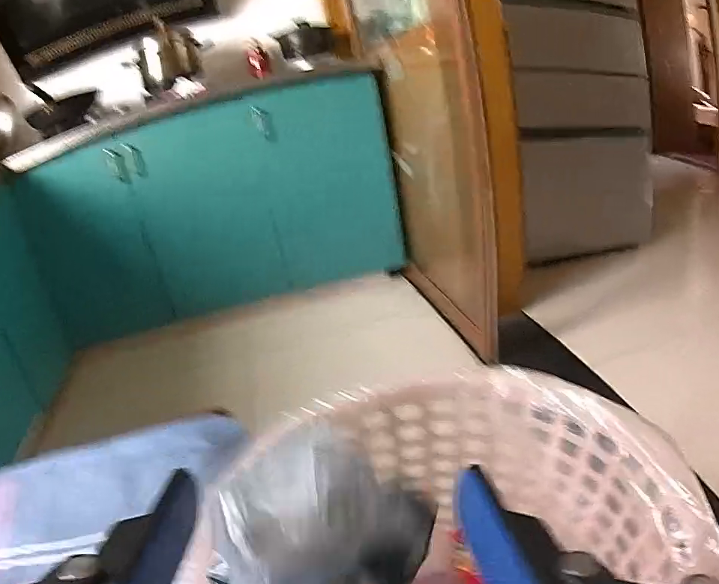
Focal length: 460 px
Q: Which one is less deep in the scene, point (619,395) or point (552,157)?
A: point (619,395)
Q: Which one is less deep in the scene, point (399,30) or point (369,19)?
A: point (399,30)
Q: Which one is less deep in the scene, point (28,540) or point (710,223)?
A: point (28,540)
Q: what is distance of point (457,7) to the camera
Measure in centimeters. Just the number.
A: 77.7
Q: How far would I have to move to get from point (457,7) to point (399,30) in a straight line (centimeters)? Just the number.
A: 43.4
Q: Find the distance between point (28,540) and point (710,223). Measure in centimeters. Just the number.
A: 275.5
